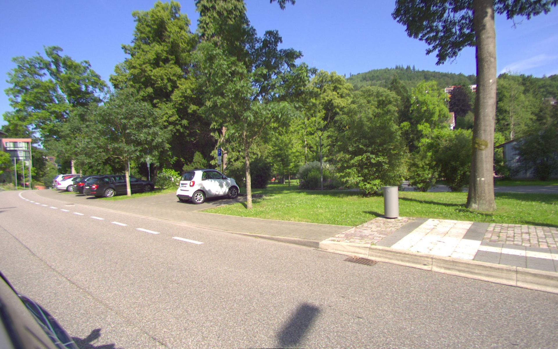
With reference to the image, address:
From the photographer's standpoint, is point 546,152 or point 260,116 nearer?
point 260,116

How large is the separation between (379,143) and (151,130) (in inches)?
516

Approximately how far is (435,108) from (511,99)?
16931 mm

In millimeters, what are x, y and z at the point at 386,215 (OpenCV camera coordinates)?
(3019, 1086, 7807)

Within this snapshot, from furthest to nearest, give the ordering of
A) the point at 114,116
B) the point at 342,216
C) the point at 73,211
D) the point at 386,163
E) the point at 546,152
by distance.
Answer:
1. the point at 546,152
2. the point at 114,116
3. the point at 73,211
4. the point at 386,163
5. the point at 342,216

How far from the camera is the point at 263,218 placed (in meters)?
8.83

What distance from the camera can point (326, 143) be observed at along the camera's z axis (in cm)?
2849

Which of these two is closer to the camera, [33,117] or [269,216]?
[269,216]

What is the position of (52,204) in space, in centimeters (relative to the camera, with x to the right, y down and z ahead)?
(-1320, 178, 1721)

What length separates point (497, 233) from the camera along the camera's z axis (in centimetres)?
534

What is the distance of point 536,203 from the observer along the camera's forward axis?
26.8 feet

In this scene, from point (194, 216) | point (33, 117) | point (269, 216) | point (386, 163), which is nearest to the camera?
point (269, 216)

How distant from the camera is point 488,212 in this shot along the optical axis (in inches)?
292

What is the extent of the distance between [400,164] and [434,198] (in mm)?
1769

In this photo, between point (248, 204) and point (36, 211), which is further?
point (36, 211)

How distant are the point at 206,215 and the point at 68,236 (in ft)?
12.9

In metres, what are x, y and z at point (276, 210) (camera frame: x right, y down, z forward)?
(0.05, 1.22, 9.93)

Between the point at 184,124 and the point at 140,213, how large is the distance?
80.8ft

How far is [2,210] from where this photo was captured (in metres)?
14.2

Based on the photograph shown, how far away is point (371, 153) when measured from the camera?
1117cm

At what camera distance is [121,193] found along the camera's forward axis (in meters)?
19.6

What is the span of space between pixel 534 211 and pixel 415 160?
6611 mm

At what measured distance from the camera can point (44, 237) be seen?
7.44 m
